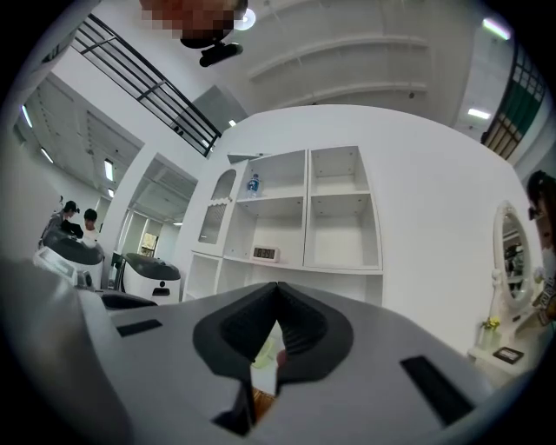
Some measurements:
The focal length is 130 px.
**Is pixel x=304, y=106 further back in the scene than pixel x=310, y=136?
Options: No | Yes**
Yes

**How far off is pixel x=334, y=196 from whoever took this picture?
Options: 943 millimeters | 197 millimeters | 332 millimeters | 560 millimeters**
560 millimeters

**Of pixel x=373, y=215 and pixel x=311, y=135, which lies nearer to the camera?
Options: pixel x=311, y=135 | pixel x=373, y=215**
pixel x=373, y=215

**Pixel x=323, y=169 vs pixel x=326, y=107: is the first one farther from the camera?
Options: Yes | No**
No

